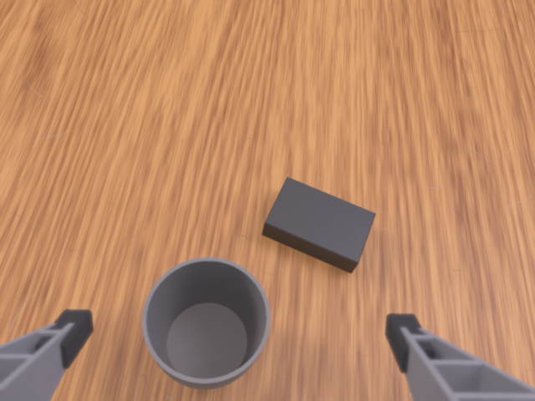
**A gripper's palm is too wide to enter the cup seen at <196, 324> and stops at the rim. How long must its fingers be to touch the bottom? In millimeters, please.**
56

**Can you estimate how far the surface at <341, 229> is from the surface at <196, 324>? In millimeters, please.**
117

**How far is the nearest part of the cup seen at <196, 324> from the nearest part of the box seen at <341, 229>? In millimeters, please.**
53

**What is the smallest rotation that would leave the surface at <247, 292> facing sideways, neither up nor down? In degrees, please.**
4

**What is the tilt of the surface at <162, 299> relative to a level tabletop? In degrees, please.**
86

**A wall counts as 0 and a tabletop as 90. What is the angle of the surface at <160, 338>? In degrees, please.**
11

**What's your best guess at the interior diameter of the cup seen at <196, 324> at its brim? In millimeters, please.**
64

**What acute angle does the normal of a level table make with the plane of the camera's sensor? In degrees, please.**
60

